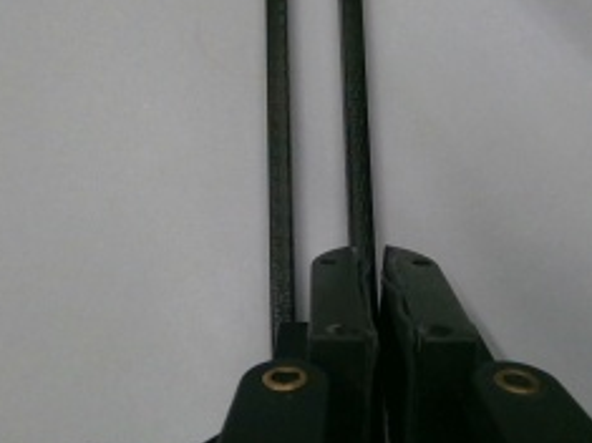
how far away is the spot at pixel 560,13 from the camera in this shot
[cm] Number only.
13.6
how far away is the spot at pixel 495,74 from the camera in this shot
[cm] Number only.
13.0
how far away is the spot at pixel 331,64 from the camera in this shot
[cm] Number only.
13.8
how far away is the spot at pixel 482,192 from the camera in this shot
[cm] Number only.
11.7
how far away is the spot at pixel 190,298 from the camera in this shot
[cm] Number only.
11.4
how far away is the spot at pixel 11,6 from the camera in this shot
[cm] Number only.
15.9
